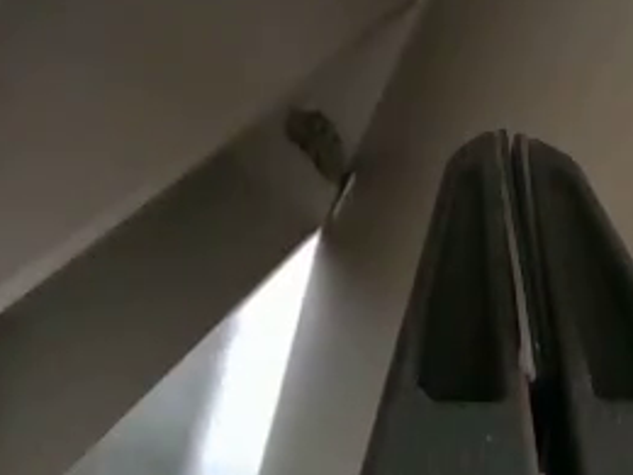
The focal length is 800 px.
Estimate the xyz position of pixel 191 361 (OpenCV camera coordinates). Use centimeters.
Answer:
(-10.7, 10.9, 73.9)

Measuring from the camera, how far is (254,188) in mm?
696

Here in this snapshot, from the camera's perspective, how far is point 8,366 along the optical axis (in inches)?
22.28

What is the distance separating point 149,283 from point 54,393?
104 mm

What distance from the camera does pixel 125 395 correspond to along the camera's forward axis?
0.582 metres

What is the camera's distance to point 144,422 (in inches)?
27.71

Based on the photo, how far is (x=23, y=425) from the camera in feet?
1.810

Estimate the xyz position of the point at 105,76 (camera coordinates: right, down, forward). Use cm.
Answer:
(-9.5, -7.4, 38.4)

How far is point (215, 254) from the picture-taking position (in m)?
0.663

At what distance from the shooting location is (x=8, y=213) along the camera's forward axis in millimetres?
332

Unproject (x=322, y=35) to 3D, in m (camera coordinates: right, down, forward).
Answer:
(0.004, -0.112, 0.443)

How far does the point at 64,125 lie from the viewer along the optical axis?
0.362m

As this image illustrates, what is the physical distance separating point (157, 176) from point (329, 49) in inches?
5.19

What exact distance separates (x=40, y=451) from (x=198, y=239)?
195mm

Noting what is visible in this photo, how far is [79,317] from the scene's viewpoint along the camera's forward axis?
1.965 feet
